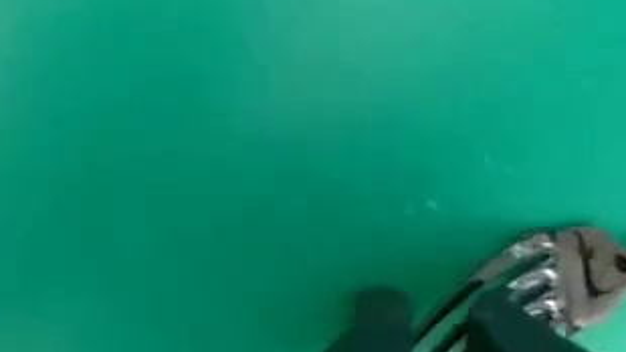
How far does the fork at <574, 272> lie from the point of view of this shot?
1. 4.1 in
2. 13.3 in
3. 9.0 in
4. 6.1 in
1

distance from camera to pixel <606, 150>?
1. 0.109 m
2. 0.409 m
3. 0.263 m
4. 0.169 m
1

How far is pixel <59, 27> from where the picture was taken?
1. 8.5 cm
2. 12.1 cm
1

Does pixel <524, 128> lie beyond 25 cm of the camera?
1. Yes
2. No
2

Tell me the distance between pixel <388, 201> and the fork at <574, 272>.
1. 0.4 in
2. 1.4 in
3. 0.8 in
2

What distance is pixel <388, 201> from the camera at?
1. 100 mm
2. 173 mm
1

